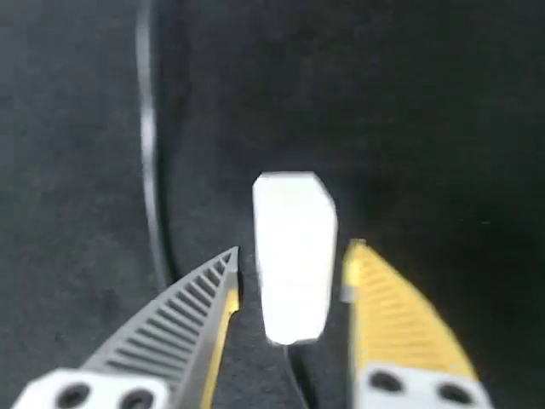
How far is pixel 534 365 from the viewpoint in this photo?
14.9 cm

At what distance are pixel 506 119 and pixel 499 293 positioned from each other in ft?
0.204

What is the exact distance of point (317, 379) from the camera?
15.5 centimetres

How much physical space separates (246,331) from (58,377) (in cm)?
8.6

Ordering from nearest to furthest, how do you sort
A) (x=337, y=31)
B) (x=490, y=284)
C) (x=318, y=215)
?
(x=318, y=215) → (x=337, y=31) → (x=490, y=284)

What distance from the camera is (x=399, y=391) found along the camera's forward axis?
73 millimetres

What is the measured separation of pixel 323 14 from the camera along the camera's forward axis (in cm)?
11.9

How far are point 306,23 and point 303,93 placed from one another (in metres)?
0.021

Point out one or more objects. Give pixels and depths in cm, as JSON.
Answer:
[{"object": "white outlet socket", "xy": [294, 231], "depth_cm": 9.7}]

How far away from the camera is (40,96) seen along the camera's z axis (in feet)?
0.427

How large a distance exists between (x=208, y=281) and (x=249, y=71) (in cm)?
6.7

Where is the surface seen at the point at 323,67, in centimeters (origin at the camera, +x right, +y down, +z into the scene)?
(1.9, -4.2, 12.3)

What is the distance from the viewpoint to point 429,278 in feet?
0.461

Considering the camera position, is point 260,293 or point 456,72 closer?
point 456,72

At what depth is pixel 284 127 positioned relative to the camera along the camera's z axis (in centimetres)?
12.9

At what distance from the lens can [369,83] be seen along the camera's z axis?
0.405 feet

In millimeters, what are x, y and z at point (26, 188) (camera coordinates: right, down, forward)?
(-85, -4, 139)

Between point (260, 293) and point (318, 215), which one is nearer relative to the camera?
point (318, 215)
